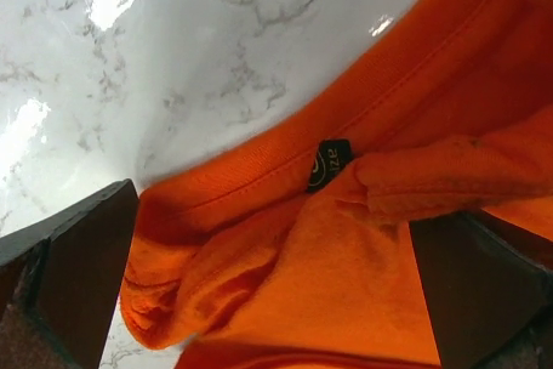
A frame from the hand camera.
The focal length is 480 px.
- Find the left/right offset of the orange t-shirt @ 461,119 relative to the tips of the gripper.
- 2.0 inches to the right
